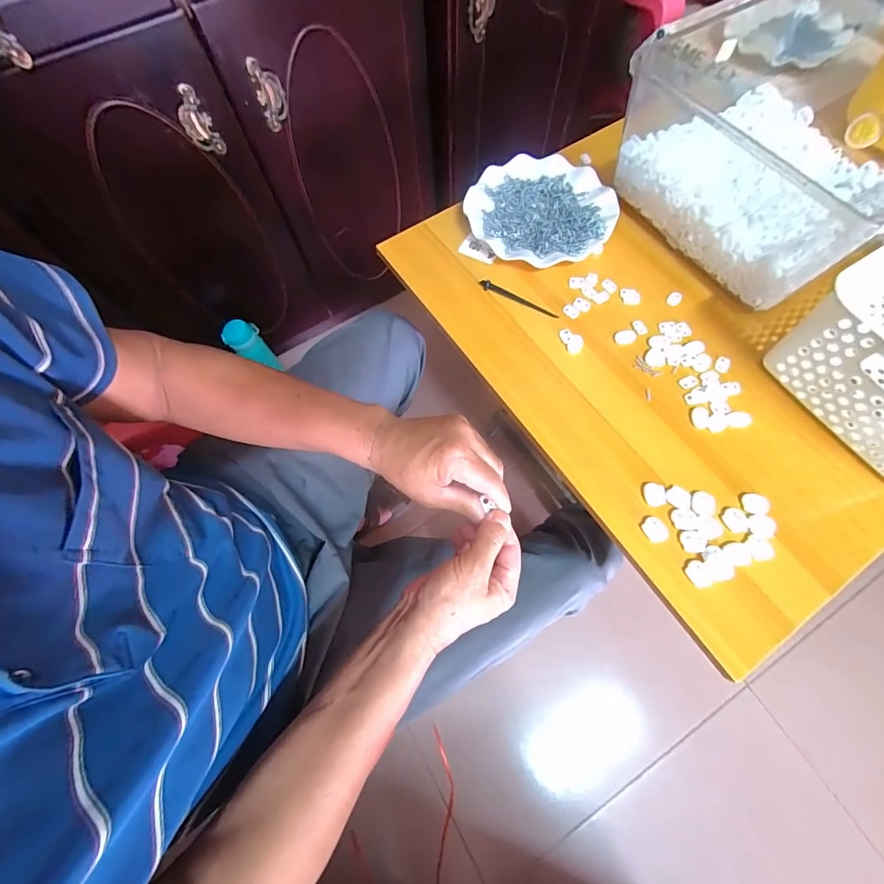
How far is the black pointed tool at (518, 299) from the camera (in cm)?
46.5
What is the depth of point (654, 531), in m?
0.360
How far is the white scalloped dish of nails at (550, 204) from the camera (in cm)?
49.8
